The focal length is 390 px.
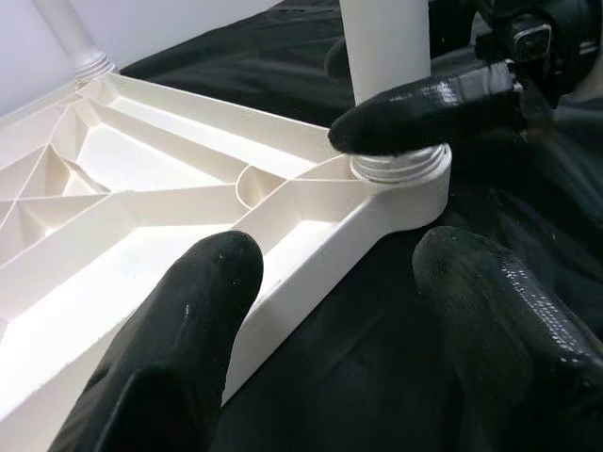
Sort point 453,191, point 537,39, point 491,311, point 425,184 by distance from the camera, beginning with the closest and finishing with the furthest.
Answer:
point 491,311 < point 537,39 < point 425,184 < point 453,191

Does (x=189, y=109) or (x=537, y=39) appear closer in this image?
(x=537, y=39)

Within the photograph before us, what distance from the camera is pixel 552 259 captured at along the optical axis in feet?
0.57

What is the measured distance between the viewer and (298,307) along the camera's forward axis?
0.17 m

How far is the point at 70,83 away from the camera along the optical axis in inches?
17.85

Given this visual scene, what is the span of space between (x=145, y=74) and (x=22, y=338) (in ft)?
1.22

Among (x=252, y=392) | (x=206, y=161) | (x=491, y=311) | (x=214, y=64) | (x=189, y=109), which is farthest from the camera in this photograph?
(x=214, y=64)

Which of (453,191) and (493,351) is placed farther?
(453,191)

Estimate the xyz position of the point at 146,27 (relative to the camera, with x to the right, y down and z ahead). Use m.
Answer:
(-0.212, -0.267, 0.512)

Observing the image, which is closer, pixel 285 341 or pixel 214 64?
pixel 285 341

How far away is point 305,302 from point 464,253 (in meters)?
0.11

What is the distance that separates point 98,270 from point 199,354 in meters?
0.21

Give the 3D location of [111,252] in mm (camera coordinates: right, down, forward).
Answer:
(-126, 17, 250)

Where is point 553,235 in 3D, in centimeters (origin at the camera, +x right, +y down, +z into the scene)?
(11.9, 0.4, 18.3)

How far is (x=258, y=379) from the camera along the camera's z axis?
0.544 ft

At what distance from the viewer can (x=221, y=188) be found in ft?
0.76

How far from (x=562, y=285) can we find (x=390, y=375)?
0.09 m

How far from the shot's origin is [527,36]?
0.14 metres

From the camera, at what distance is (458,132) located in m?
0.15

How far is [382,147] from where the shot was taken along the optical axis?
0.518 ft

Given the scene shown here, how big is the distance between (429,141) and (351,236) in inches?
2.34

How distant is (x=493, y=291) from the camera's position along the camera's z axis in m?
0.07

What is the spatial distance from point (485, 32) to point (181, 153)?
0.757ft
